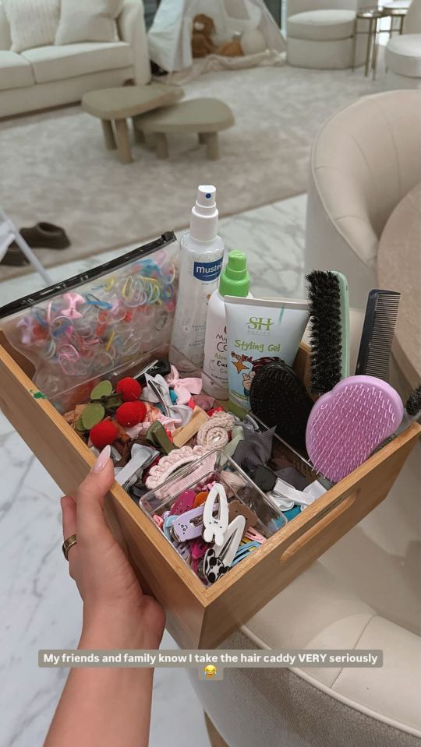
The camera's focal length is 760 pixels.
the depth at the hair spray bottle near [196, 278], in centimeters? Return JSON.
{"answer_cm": 78.3}
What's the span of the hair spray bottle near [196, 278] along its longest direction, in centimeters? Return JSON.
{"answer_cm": 19.0}
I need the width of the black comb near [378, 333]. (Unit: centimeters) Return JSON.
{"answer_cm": 2.8}
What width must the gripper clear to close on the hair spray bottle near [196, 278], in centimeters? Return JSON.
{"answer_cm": 4.0}
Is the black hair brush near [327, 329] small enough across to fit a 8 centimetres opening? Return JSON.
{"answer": true}
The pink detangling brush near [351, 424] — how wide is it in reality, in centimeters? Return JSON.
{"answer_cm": 6.6}
